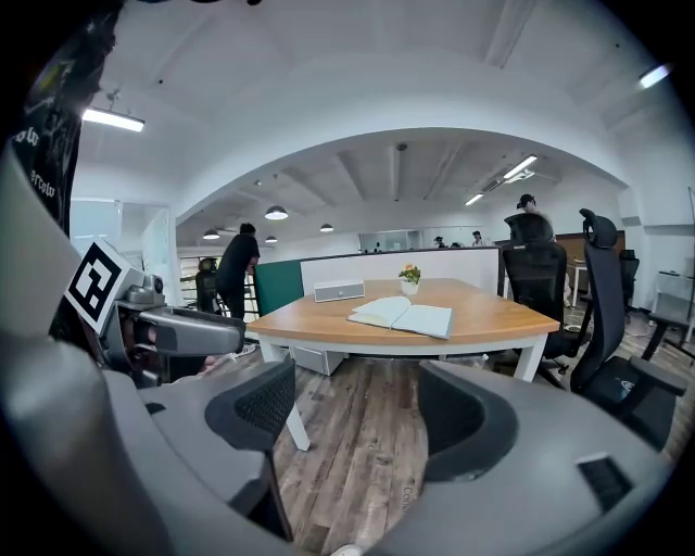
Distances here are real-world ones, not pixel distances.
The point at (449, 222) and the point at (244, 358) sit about 21.7 feet from each other.
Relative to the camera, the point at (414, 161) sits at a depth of 11.7 feet.
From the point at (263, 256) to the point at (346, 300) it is 22.3 feet.
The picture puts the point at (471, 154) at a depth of 9.2 feet.
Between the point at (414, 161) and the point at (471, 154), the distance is 4.8 feet.
